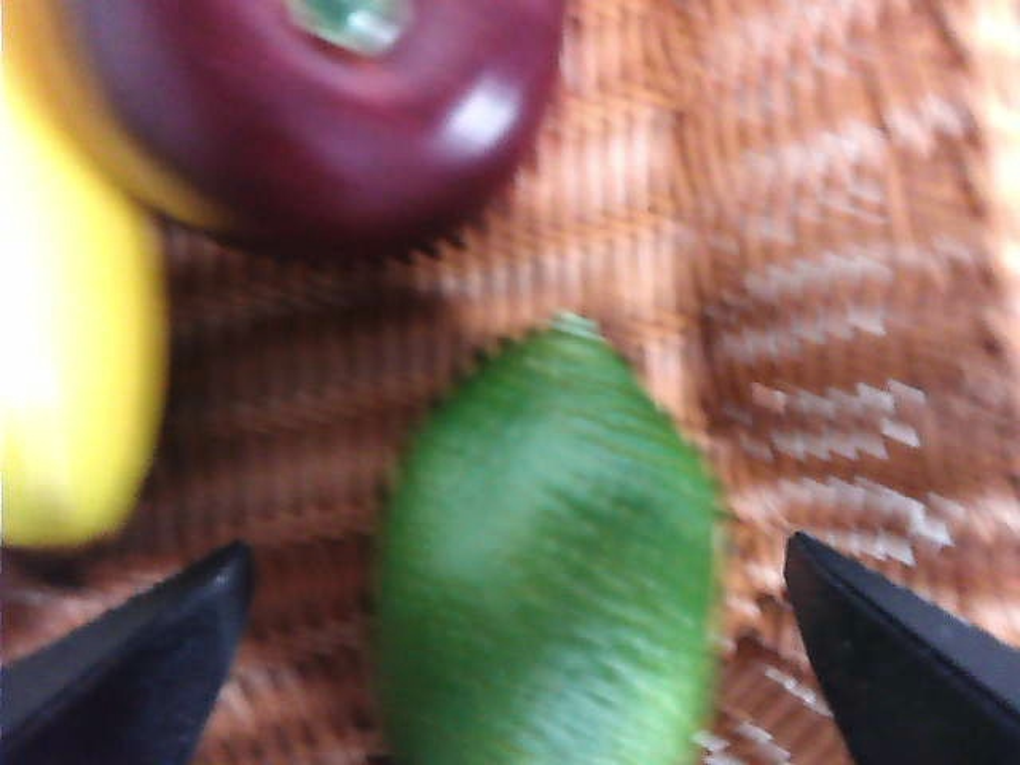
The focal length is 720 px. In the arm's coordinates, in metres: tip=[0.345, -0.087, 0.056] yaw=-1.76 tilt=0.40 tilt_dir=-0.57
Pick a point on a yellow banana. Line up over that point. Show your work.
Yellow banana: pixel (72, 365)
Where the gripper would land: (527, 556)
Offset right in the image: about -0.064 m
Offset up in the image: about 0.032 m
Image right, in the arm's axes = (cos(yaw), sin(yaw)) = (cos(-1.76), sin(-1.76)) = (-0.188, -0.982)
Image up, in the arm's axes = (-sin(yaw), cos(yaw)) = (0.982, -0.188)
Move = offset right * image right + offset up * image up = -0.064 * (-0.188, -0.982) + 0.032 * (0.982, -0.188) = (0.043, 0.057) m
Goal = tip + move = (0.345, -0.087) + (0.043, 0.057) = (0.388, -0.030) m
Length of the move = sqrt(0.043^2 + 0.057^2) = 0.071 m
Lined up before moving (within 0.02 m)? 0.071 >= 0.02, so no
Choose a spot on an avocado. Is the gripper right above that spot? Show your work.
Avocado: pixel (550, 549)
Where the gripper would land: (527, 556)
Offset right in the image: about 0.000 m
Offset up in the image: about 0.006 m
Image right, in the arm's axes = (cos(yaw), sin(yaw)) = (cos(-1.76), sin(-1.76)) = (-0.188, -0.982)
Image up, in the arm's axes = (-sin(yaw), cos(yaw)) = (0.982, -0.188)
Move = offset right * image right + offset up * image up = 0.000 * (-0.188, -0.982) + 0.006 * (0.982, -0.188) = (0.006, -0.001) m
Goal = tip + move = (0.345, -0.087) + (0.006, -0.001) = (0.351, -0.088) m
Length of the move = sqrt(0.006^2 + (-0.001)^2) = 0.006 m
Lined up (within 0.02 m)? 0.006 < 0.02, so yes
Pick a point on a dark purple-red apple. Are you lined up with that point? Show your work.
Dark purple-red apple: pixel (319, 112)
Where the gripper would land: (527, 556)
Offset right in the image: about -0.029 m
Offset up in the image: about 0.060 m
Image right, in the arm's axes = (cos(yaw), sin(yaw)) = (cos(-1.76), sin(-1.76)) = (-0.188, -0.982)
Image up, in the arm's axes = (-sin(yaw), cos(yaw)) = (0.982, -0.188)
Move = offset right * image right + offset up * image up = -0.029 * (-0.188, -0.982) + 0.060 * (0.982, -0.188) = (0.064, 0.017) m
Goal = tip + move = (0.345, -0.087) + (0.064, 0.017) = (0.409, -0.070) m
Length of the move = sqrt(0.064^2 + 0.017^2) = 0.066 m
Lined up (within 0.02 m)? 0.066 >= 0.02, so no
